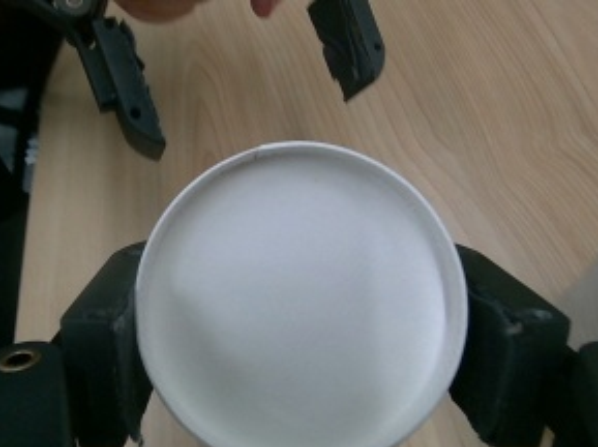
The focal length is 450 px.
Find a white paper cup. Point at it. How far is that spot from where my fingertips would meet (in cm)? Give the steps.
Where the fingertips would meet: pixel (291, 274), depth ~ 11.2 cm
White paper cup: pixel (301, 288), depth ~ 7.8 cm
Ahead = object depth - fingertip depth = 7.8 - 11.2 = -3.4 cm
Right of the fingertips ~ -0.1 cm
Down from the fingertips ~ 0.0 cm
Total distance = sqrt(ahead**2 + right**2 + down**2) = sqrt((-3.4)**2 + (-0.1)**2 + 0.0**2) = 3.4 cm
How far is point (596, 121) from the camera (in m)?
0.23
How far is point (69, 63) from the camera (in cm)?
36.4
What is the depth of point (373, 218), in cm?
7.8
